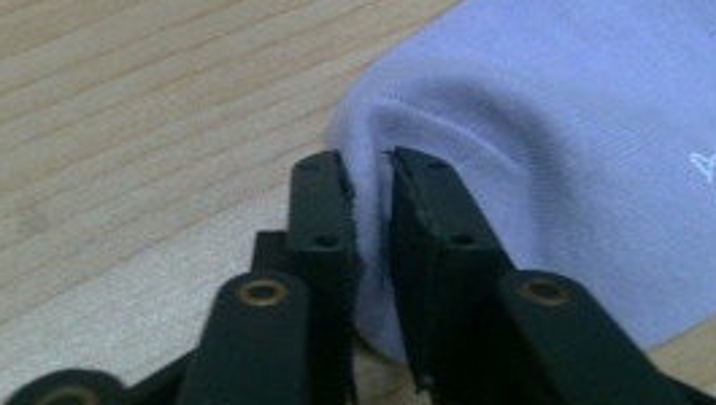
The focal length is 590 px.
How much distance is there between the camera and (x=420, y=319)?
0.266 feet

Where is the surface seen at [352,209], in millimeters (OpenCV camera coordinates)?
(-1, 1, 91)

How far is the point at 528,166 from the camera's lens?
0.339 ft

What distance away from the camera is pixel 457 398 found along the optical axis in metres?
0.081

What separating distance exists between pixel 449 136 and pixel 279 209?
0.119 ft

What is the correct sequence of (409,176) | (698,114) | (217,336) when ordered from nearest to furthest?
(217,336)
(409,176)
(698,114)

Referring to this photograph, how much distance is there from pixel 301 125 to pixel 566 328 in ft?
0.236

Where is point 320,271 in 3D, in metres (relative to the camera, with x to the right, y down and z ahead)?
(-0.005, 0.009, 0.074)

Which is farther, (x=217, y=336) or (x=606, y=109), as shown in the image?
(x=606, y=109)

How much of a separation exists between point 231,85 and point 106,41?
0.030 m

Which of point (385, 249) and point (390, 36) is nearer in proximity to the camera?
point (385, 249)

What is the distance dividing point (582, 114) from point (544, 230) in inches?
0.83

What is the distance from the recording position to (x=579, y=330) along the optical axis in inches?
2.55

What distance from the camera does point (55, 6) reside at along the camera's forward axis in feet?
0.405

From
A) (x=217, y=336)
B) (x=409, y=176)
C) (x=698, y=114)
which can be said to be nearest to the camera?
(x=217, y=336)

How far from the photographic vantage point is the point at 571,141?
10.1cm

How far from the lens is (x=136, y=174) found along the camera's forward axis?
0.115 metres

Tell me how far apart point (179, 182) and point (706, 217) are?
9.6 cm

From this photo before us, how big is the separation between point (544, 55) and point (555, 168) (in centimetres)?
4.0

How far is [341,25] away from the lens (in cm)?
13.0

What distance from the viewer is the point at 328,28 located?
129mm

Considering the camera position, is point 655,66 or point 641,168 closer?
point 641,168

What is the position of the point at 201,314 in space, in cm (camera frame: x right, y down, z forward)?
(-2.9, 2.1, 10.8)
